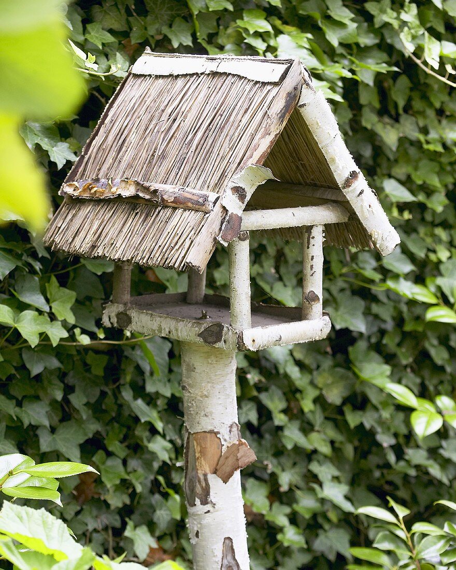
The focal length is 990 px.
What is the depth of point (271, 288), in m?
2.284
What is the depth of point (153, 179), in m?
1.576
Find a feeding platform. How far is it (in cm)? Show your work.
Location: (213, 322)
Opposite edges: (105, 312), (328, 332)
Apparent size = sqrt((328 - 105)**2 + (332 - 312)**2) = 224 px
Actual size ~ 37.3 cm
Depth = focal length * actual size / apparent size = 990 * 37.3 / 224 = 164.9 cm
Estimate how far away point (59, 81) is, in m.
0.689
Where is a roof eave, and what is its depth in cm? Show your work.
Location: (346, 167)
Opposite edges: (305, 70), (391, 251)
Apparent size = sqrt((391 - 305)**2 + (251 - 70)**2) = 200 px
Actual size ~ 32.4 cm
Depth = focal length * actual size / apparent size = 990 * 32.4 / 200 = 160.4 cm
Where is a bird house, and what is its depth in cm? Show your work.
Location: (216, 191)
Opposite edges: (62, 186), (379, 203)
Apparent size = sqrt((379 - 62)**2 + (203 - 186)**2) = 317 px
Actual size ~ 51.2 cm
Depth = focal length * actual size / apparent size = 990 * 51.2 / 317 = 159.9 cm
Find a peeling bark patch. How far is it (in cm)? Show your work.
Location: (142, 193)
Opposite edges: (62, 186), (217, 200)
Apparent size = sqrt((217 - 62)**2 + (200 - 186)**2) = 156 px
Actual size ~ 24.3 cm
Depth = focal length * actual size / apparent size = 990 * 24.3 / 156 = 154.2 cm
